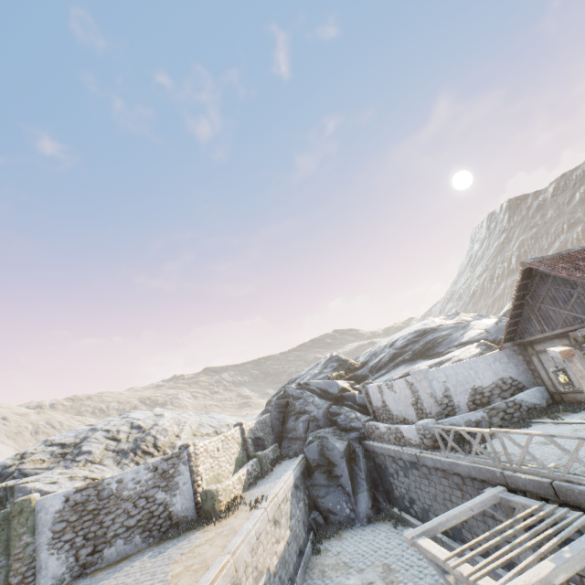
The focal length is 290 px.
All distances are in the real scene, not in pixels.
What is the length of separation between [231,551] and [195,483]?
5.14m

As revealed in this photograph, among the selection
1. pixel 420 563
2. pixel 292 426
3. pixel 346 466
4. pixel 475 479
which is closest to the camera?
pixel 475 479

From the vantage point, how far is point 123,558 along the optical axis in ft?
37.2

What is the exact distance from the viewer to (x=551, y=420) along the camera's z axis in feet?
37.3

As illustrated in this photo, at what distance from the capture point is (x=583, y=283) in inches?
420

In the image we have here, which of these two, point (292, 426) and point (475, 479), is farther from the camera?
point (292, 426)

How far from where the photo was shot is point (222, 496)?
12969mm

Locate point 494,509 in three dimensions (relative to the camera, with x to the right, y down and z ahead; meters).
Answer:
(5.41, 5.82, 7.85)

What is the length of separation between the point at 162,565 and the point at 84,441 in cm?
1382

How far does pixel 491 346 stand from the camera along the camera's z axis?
729 inches

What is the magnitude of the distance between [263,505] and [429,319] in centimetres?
2782

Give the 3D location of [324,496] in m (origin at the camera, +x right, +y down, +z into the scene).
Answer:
(1.78, 11.54, 16.52)

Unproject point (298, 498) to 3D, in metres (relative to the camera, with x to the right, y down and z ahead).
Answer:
(0.31, 10.81, 15.34)

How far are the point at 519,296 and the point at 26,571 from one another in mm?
21573

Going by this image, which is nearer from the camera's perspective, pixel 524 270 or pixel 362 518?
pixel 524 270

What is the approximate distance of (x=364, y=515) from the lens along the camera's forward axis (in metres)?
15.2

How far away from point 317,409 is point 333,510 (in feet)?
19.1

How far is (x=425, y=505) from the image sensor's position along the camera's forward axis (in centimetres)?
1262

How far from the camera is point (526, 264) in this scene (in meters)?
11.8

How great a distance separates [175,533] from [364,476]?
9.91 metres

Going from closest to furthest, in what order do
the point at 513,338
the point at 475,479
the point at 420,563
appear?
1. the point at 475,479
2. the point at 420,563
3. the point at 513,338

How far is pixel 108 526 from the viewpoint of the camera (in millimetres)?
11641

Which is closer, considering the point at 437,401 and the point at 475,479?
the point at 475,479
